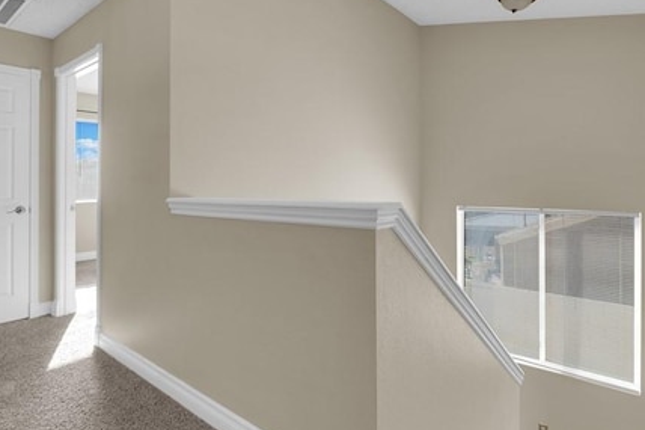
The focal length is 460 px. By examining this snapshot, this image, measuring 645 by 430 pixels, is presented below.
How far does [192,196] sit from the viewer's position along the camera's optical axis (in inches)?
94.8

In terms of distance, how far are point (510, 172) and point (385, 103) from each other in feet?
4.42

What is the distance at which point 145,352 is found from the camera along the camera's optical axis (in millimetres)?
2521

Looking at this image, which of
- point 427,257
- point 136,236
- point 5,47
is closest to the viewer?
point 427,257

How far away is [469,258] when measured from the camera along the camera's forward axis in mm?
4696

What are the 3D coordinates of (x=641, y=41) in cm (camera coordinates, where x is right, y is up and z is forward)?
(261, 143, 378)

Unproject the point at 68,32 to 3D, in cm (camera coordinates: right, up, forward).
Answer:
(-194, 139, 336)

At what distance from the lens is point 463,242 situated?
4.65 m

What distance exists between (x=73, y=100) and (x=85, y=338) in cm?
187

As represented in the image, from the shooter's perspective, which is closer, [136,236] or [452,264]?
[136,236]

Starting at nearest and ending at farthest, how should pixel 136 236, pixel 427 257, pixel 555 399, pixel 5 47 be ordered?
pixel 427 257, pixel 136 236, pixel 5 47, pixel 555 399

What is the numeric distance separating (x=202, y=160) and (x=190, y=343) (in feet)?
3.07

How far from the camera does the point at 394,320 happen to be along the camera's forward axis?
154cm

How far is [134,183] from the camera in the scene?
8.58ft

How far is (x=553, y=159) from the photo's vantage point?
413 centimetres

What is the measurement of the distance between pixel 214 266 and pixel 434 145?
3.16m

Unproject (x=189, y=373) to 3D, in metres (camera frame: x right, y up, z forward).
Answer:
(-0.63, -0.74, 2.21)

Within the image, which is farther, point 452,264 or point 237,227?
point 452,264

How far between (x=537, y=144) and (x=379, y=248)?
11.0 feet

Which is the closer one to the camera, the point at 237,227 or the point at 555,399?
the point at 237,227

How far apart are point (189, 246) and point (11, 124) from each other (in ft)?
7.57

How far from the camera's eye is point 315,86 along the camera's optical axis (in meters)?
3.27

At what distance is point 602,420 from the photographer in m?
4.13
